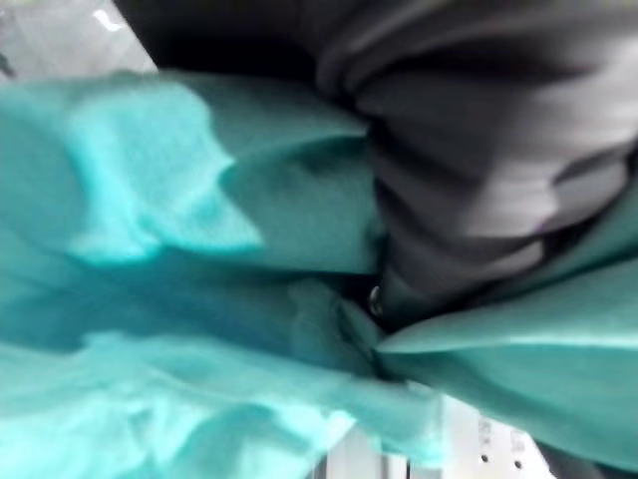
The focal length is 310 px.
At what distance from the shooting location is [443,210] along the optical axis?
7.1 centimetres

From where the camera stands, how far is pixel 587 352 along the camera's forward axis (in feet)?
0.251

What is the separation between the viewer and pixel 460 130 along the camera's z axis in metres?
0.061

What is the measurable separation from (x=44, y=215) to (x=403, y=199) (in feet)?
0.354

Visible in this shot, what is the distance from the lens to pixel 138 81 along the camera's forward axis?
80 millimetres

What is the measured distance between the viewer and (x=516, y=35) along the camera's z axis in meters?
0.049

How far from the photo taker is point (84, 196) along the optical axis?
0.090 m

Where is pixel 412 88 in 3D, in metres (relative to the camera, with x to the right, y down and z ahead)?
(0.017, -0.034, 0.064)

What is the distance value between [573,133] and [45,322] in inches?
6.14

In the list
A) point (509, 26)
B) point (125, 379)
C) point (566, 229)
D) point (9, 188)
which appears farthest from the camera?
point (125, 379)

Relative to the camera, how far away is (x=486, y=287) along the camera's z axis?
8.3 cm

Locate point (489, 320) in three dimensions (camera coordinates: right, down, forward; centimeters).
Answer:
(4.1, 1.6, 7.9)

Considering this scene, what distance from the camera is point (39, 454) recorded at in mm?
124

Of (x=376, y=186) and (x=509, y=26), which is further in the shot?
(x=376, y=186)

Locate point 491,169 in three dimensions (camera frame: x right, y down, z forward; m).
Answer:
(0.032, -0.017, 0.061)

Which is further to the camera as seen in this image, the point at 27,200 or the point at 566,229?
the point at 27,200

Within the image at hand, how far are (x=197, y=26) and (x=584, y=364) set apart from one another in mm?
128

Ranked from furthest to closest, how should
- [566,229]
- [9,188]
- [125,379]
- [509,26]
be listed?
[125,379]
[9,188]
[566,229]
[509,26]

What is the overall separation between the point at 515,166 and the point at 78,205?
0.114 m

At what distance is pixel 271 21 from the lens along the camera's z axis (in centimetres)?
7.1

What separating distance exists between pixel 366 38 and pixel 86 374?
13.9 centimetres

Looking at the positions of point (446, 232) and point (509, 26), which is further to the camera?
point (446, 232)

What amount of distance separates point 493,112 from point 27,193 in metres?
0.126
